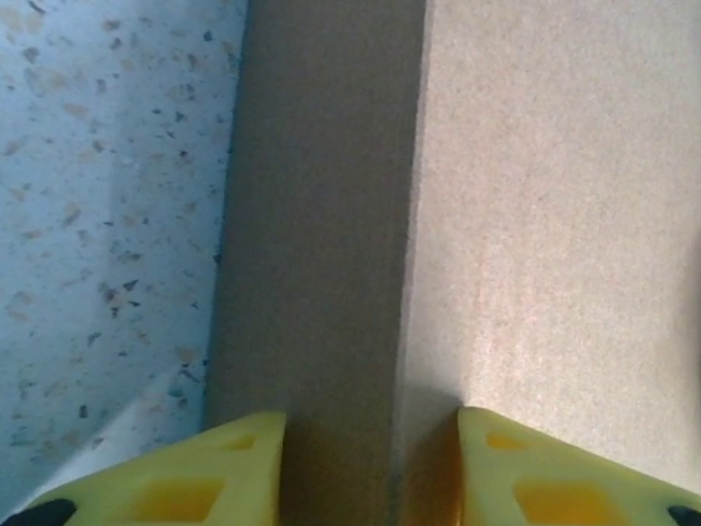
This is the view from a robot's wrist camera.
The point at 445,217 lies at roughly 8.6 centimetres from the camera.
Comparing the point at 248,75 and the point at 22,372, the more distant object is the point at 248,75.
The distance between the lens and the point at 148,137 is 10.5 centimetres.
